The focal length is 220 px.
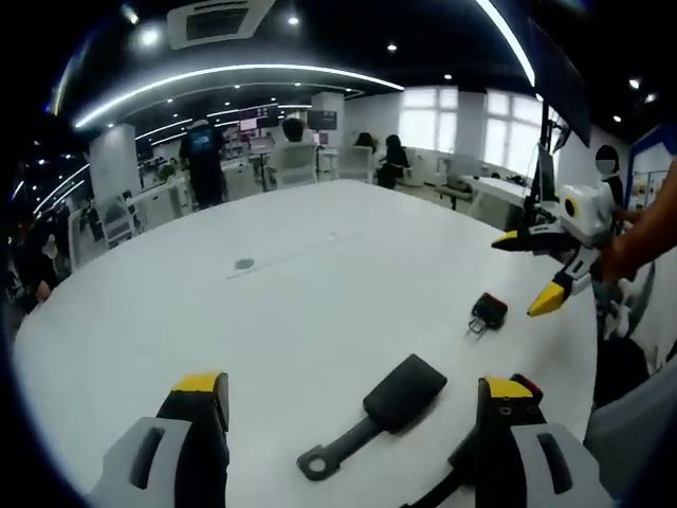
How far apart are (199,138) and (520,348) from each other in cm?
315.3

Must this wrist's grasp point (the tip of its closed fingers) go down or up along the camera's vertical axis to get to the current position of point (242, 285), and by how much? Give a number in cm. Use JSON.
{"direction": "up", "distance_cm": 3.8}

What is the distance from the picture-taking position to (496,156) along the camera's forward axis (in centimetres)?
318.1

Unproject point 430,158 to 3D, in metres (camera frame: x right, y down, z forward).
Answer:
(1.682, -2.420, 4.065)

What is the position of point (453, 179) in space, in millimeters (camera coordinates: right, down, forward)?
(1754, -1596, 3290)

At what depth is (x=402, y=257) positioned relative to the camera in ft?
1.438

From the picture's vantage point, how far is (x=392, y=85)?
3.987 meters

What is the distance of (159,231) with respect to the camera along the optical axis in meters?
0.608

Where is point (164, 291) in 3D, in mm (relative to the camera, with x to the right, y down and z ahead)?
(-358, 35, 324)

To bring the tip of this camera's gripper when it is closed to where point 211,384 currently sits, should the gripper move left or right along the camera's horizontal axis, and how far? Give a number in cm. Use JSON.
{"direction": "left", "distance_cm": 6.6}

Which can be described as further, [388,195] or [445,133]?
[445,133]

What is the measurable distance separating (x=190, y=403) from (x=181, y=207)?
3.255 metres

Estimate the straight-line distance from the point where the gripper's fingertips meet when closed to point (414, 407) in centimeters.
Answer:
9.5

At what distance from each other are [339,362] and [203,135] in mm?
2988

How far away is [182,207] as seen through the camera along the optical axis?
229.5 centimetres

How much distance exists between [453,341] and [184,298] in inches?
16.78

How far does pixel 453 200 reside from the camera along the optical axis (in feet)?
9.664

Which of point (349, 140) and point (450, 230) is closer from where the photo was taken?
point (450, 230)

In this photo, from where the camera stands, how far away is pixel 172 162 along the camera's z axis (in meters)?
2.446

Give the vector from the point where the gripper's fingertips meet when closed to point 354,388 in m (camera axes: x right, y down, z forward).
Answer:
(0.002, 0.060, 0.094)

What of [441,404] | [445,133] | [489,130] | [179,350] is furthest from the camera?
[445,133]

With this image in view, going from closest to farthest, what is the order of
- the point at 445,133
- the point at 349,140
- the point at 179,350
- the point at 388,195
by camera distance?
the point at 179,350, the point at 388,195, the point at 445,133, the point at 349,140

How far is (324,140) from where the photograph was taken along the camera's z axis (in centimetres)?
392.8

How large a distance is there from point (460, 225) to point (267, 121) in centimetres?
366.0

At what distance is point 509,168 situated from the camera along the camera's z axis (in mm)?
3081

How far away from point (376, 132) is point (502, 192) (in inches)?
176.78

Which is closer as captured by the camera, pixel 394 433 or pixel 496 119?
pixel 394 433
